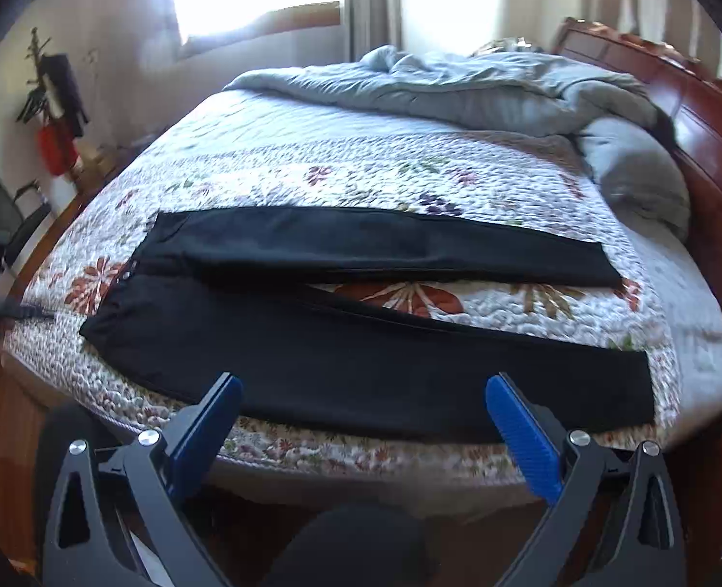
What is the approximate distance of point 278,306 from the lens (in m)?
0.389

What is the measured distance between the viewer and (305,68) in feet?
3.763

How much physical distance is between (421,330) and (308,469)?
0.209 meters

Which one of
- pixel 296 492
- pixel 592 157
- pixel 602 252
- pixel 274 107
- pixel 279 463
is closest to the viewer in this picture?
pixel 279 463

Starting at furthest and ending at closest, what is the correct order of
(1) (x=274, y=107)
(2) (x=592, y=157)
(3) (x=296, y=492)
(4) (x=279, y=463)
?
(1) (x=274, y=107) → (2) (x=592, y=157) → (3) (x=296, y=492) → (4) (x=279, y=463)

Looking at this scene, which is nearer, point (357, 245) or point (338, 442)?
point (338, 442)

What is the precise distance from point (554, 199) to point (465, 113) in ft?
1.328

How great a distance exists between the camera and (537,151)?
63.3cm

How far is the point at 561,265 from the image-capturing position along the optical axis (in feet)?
1.319

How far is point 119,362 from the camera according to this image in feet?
1.088

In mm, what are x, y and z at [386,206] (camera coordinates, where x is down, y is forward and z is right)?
(-156, 519, 45)

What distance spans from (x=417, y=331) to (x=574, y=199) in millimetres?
513

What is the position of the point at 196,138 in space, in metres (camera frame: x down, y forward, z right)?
(-0.614, 0.934, -0.655)

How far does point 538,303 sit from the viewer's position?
36.5 centimetres

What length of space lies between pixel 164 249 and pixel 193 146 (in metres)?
0.671

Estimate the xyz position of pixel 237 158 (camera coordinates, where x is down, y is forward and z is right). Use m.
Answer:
(-0.392, 0.752, -0.362)

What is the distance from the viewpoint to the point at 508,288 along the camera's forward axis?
384mm

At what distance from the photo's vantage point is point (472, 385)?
30.6 cm

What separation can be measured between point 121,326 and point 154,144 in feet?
3.512

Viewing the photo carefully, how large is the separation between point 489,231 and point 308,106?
967 millimetres

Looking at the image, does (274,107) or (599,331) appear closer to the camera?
(599,331)

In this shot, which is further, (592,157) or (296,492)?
(592,157)

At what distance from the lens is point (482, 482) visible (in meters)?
0.256
